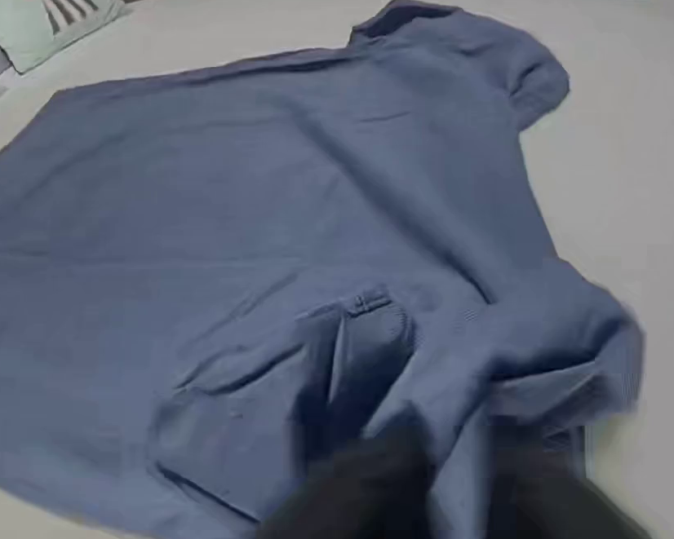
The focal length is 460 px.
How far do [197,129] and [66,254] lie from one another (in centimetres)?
15.1

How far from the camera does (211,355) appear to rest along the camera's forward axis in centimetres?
17.5

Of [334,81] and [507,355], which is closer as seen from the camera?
[507,355]

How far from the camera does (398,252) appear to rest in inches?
8.30

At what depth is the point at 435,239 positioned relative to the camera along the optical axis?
0.207m

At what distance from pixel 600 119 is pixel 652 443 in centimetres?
24.2

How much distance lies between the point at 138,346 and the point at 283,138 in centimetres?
18.0

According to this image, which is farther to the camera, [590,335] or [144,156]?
[144,156]

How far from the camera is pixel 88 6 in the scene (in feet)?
3.294

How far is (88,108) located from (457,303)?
520 millimetres

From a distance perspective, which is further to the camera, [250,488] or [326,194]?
[326,194]

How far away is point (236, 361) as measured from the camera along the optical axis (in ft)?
0.548

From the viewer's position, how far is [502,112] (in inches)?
11.15

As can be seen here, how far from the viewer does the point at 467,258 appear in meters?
0.190

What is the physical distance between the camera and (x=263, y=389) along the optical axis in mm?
154

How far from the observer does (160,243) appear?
10.55 inches

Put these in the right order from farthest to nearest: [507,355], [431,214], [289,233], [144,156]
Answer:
1. [144,156]
2. [289,233]
3. [431,214]
4. [507,355]

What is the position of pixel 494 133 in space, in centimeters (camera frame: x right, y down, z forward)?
(9.6, -8.5, 26.6)

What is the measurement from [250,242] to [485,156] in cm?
14.0

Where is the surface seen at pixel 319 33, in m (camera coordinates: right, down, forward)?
(-0.034, -0.289, 0.532)

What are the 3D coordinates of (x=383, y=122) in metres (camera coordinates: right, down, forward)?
(0.030, -0.099, 0.304)

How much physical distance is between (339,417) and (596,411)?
81 millimetres

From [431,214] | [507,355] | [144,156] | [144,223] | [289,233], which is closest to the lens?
[507,355]
